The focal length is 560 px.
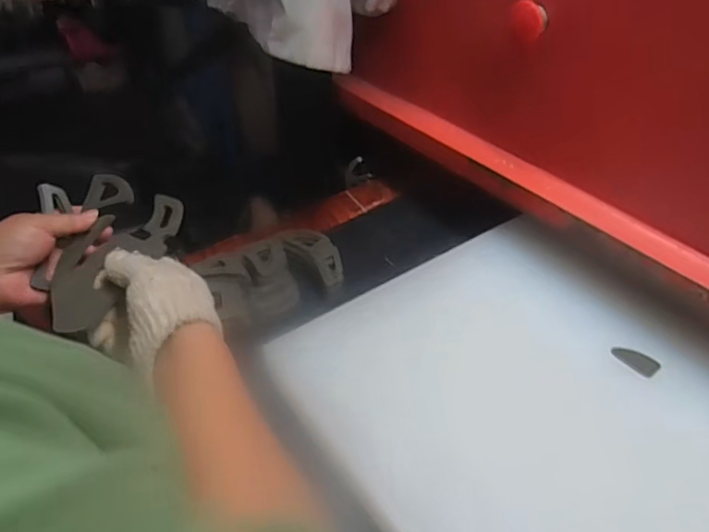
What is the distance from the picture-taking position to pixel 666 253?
49.3 centimetres

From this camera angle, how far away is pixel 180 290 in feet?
1.286

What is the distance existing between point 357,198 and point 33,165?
1.937 m

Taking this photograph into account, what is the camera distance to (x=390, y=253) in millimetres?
683

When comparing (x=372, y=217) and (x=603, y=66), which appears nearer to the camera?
(x=603, y=66)

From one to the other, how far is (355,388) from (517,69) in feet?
1.231

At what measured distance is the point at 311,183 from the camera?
92.1 centimetres

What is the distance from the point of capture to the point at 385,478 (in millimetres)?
561

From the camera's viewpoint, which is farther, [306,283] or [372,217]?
[372,217]

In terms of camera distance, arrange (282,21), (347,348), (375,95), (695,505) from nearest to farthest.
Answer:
(695,505), (282,21), (347,348), (375,95)

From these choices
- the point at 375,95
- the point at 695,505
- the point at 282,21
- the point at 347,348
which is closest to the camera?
the point at 695,505

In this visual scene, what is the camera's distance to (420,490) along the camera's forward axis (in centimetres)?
55.6

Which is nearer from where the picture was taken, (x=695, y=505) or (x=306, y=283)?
(x=695, y=505)

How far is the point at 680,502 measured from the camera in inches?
18.55

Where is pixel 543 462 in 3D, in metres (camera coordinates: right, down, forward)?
(0.172, 0.177, 0.534)

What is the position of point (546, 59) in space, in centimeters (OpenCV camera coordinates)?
(19.8, -21.5, 57.7)

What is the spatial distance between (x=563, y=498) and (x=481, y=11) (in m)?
0.479

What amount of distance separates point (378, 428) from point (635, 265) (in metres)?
0.285

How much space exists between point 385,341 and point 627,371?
0.722 ft

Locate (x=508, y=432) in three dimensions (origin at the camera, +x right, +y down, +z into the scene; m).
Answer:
(0.145, 0.156, 0.551)

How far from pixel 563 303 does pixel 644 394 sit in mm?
99

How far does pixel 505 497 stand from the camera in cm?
53.9

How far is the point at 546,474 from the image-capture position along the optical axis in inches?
20.87
